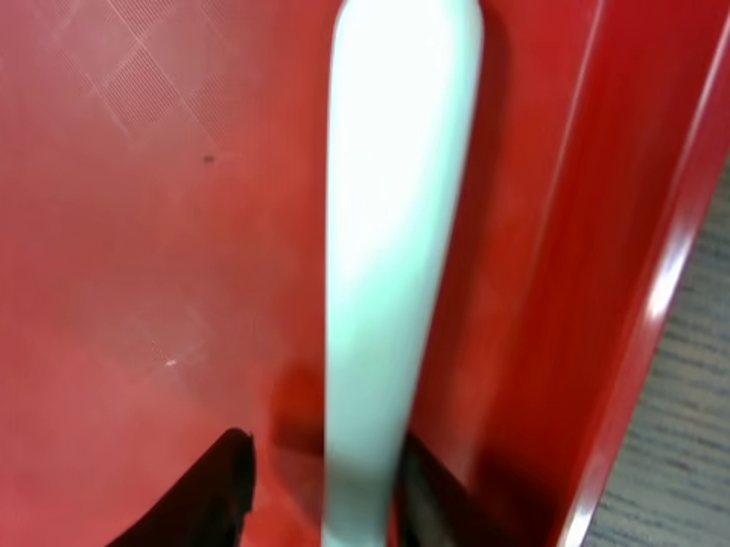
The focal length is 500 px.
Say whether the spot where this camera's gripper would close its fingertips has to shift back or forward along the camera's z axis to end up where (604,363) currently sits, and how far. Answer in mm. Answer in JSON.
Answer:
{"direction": "back", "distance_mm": 18}

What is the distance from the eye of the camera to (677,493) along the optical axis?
0.315ft

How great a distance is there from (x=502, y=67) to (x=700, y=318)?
0.175 feet

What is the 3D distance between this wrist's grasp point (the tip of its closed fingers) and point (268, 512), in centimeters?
2.7

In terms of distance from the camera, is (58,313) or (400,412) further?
(58,313)

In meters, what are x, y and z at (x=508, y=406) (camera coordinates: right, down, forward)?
(0.026, 0.024, 0.092)

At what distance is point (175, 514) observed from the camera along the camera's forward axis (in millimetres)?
59

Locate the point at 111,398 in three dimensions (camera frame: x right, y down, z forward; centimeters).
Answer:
(-5.8, 2.9, 10.7)

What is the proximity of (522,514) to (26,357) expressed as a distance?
0.364 feet

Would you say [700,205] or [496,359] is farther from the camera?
[496,359]

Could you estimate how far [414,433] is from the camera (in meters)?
0.10

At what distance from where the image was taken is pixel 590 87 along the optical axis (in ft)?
0.26

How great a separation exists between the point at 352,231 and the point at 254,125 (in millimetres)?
31

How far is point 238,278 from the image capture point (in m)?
0.10

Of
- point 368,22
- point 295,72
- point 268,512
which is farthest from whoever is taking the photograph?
point 268,512

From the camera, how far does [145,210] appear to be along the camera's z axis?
0.310 ft

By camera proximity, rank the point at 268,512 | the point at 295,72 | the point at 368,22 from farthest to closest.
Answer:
the point at 268,512, the point at 295,72, the point at 368,22

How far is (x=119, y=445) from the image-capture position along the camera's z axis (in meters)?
0.11

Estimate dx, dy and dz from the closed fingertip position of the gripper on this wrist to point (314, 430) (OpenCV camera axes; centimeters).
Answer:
(-0.1, -0.2, 0.7)

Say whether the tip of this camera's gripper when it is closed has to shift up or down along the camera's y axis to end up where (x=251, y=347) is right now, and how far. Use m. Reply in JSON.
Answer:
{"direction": "up", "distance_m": 0.020}

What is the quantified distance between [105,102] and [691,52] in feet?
0.31

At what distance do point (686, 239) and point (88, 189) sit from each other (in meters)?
0.10

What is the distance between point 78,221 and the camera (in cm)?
9.7

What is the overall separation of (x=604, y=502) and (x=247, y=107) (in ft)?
0.33

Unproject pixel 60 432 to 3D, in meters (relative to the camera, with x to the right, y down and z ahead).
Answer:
(-0.074, 0.039, 0.112)

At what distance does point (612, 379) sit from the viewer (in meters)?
0.08
